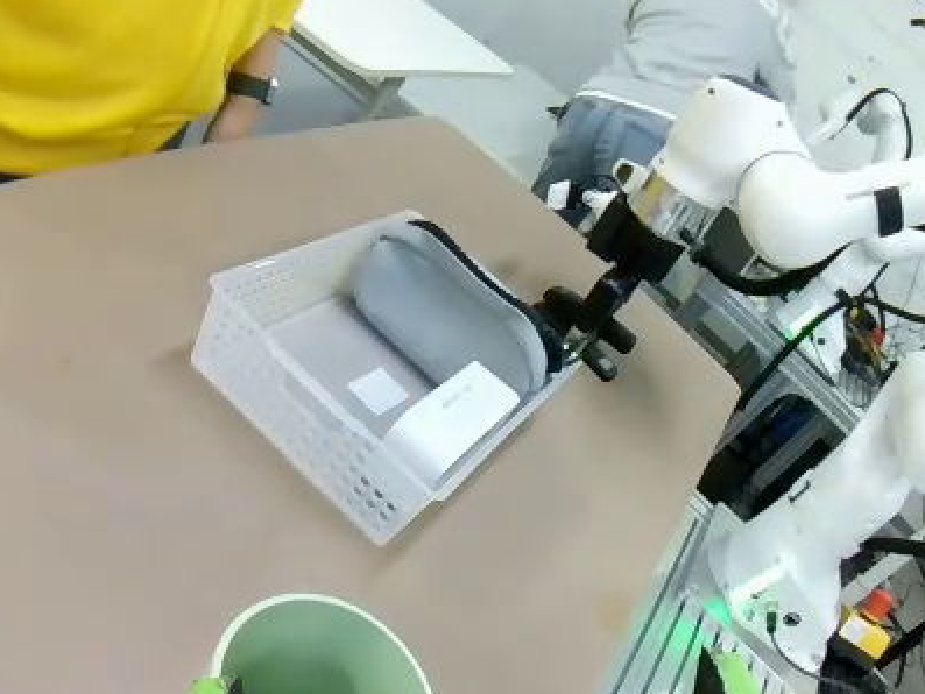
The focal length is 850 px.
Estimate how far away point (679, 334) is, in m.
1.11
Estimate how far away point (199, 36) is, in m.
0.70
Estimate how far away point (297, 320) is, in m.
0.69
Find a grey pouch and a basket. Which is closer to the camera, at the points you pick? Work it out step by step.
Grey pouch: pixel (422, 292), depth ≈ 70.3 cm
Basket: pixel (257, 350), depth ≈ 54.9 cm
Compare the depths: 54.9 < 70.3
Closer: basket
